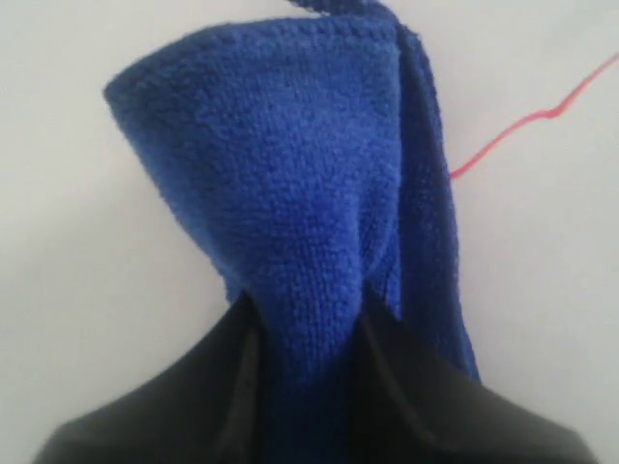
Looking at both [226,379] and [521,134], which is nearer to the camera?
[226,379]

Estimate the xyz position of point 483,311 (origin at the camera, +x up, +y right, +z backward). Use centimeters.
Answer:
(-2.9, 5.0, -13.7)

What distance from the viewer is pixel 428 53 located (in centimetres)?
14.2

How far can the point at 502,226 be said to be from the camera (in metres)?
0.137

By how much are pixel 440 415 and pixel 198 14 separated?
140mm

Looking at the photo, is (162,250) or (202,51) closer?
(202,51)

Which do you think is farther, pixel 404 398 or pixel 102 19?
pixel 102 19

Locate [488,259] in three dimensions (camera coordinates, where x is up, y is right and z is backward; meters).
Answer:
(-0.014, 0.052, -0.138)

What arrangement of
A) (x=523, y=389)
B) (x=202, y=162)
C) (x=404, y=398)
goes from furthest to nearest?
(x=523, y=389)
(x=202, y=162)
(x=404, y=398)

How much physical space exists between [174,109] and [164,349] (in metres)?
0.091

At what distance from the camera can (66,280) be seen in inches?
6.33

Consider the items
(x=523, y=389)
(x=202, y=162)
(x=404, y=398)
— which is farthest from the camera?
(x=523, y=389)

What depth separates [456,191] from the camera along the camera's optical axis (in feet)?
0.458

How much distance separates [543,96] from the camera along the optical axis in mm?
136

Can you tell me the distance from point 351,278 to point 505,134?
71 mm

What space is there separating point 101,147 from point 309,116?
0.097 meters

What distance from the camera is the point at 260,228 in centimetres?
9.4

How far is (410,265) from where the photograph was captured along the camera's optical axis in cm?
13.4

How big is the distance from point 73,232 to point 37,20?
0.245 ft

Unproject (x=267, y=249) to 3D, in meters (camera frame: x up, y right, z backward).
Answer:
(-0.008, -0.008, -0.095)

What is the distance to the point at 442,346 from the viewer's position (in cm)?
13.3

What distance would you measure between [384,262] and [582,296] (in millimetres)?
57

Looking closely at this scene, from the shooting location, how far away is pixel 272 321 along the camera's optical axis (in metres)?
0.097
